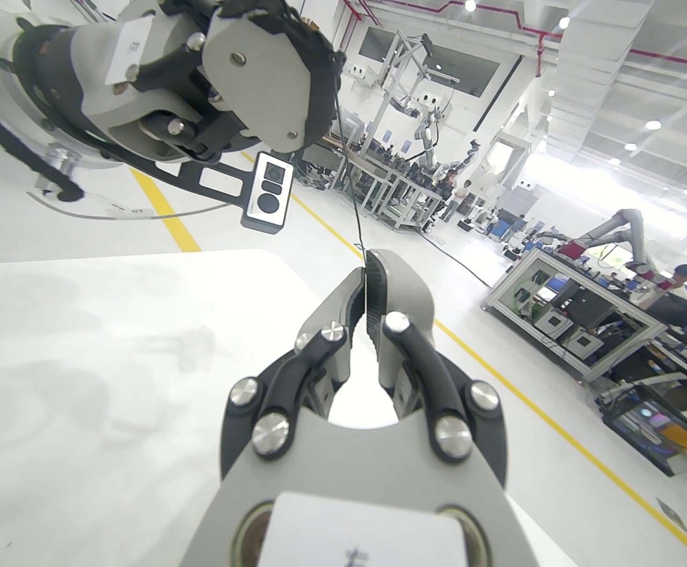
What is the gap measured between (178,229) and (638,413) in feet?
12.732

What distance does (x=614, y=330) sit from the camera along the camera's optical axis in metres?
2.518

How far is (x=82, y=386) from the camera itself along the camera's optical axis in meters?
0.242

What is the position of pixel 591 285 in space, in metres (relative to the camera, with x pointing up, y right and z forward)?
(-0.216, 2.380, 2.498)

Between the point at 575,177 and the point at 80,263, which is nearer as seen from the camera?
the point at 80,263

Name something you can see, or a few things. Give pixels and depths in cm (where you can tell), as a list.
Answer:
- white table [107,349]: 27.8 cm
- strip [349,177]

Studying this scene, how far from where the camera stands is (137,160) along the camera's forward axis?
165 mm

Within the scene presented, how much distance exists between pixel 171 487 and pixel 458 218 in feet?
23.711

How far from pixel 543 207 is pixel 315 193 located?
18.498 ft

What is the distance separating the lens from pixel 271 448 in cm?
5.4

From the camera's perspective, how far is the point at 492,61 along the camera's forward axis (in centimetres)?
539.9

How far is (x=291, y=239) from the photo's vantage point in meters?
2.171

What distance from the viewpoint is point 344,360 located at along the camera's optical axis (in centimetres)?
8.7

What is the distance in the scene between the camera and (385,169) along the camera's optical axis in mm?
3966

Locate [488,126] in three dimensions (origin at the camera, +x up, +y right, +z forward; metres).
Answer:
(3.278, 2.955, 5.654)

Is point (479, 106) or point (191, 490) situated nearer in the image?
point (191, 490)

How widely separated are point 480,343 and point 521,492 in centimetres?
115.4

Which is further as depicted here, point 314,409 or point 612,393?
point 612,393
